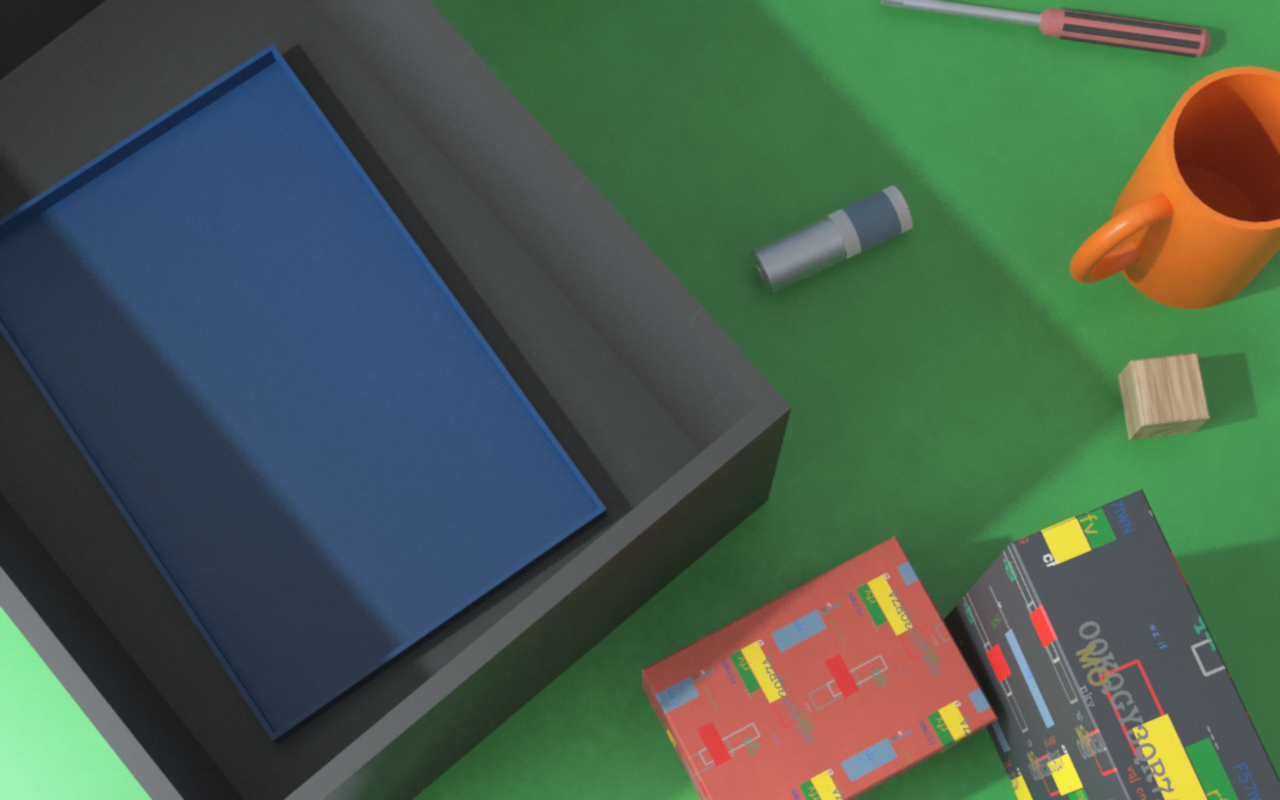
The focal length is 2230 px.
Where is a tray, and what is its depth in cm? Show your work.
Pixel: (281, 393)
Endpoints: (109, 150), (442, 629)
Size in the image = sqrt((442 - 109)^2 + (629 - 150)^2) = 583 px
True size ≈ 26.3 cm
Depth = focal length * true size / size in the image = 2230 * 26.3 / 583 = 100.6 cm
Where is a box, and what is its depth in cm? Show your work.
Pixel: (820, 688)
Endpoints: (685, 767), (947, 629)
Size in the image = sqrt((947 - 685)^2 + (767 - 629)^2) = 296 px
True size ≈ 11.8 cm
Depth = focal length * true size / size in the image = 2230 * 11.8 / 296 = 88.9 cm
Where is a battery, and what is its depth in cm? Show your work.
Pixel: (831, 239)
Endpoints: (757, 273), (906, 205)
Size in the image = sqrt((906 - 757)^2 + (273 - 205)^2) = 164 px
True size ≈ 7.3 cm
Depth = focal length * true size / size in the image = 2230 * 7.3 / 164 = 99.3 cm
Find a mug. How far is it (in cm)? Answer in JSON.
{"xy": [1222, 175], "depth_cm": 99.7}
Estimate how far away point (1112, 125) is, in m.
1.008
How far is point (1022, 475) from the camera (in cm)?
97.0
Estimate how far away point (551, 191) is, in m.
0.851
